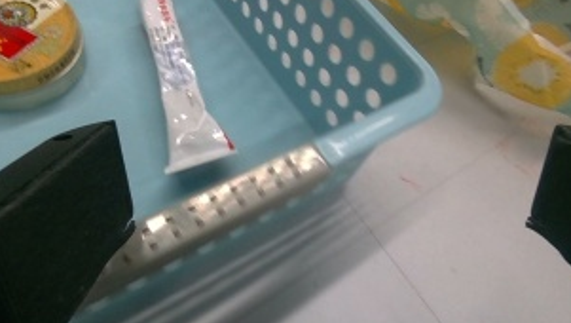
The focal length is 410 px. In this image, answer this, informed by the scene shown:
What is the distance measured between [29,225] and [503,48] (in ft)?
0.797

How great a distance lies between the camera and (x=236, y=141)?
22.1 centimetres

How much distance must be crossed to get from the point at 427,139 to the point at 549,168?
0.585 feet

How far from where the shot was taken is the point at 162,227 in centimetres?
10.7

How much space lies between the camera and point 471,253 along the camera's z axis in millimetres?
216

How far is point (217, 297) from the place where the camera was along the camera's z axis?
18.1 centimetres

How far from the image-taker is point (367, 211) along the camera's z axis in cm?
21.8

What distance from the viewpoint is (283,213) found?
208 mm

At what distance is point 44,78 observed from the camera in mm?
199

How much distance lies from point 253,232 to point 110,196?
125mm

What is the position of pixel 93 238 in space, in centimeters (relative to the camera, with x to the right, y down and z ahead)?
(-3.4, 1.4, 7.5)

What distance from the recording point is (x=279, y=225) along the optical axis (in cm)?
20.5

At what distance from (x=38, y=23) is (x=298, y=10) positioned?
0.419ft

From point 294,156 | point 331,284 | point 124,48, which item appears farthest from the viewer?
point 124,48

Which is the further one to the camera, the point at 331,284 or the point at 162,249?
the point at 331,284

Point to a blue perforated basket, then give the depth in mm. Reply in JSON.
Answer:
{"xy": [376, 90], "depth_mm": 181}

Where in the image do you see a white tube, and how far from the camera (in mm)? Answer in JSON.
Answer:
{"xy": [177, 90], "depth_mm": 208}

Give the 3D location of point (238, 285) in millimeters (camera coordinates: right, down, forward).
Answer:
(-21, 56, 185)

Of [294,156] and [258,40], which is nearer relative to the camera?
[294,156]
